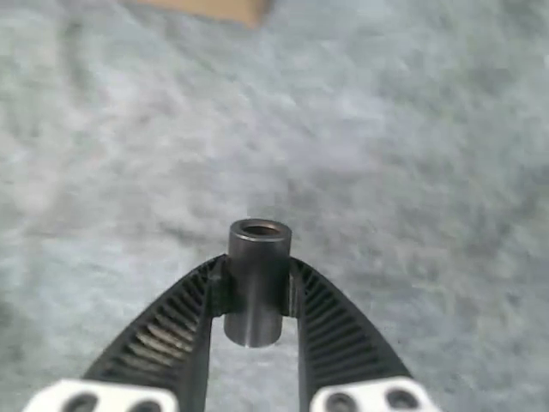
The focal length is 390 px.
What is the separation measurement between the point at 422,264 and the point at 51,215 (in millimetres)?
144

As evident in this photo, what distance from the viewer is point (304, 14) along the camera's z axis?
14.1cm

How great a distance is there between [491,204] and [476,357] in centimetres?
5.7

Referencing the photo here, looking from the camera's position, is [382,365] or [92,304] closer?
[382,365]

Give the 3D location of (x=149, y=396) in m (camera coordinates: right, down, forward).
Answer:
(-0.025, 0.036, 0.073)

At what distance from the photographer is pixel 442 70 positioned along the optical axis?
0.137 m

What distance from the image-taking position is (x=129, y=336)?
0.087m

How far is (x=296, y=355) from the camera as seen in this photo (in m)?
0.150

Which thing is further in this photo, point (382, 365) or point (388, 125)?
point (388, 125)

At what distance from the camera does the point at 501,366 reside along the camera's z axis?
0.143 meters

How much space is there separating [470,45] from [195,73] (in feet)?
0.324

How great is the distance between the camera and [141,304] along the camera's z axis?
0.500ft

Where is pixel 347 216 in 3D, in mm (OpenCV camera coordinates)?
(24, 4, 144)

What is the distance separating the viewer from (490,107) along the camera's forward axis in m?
0.136

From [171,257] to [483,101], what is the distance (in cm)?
12.7

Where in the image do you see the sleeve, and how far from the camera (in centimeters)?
(256, 296), 11.2 centimeters

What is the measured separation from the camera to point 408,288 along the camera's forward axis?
0.473ft
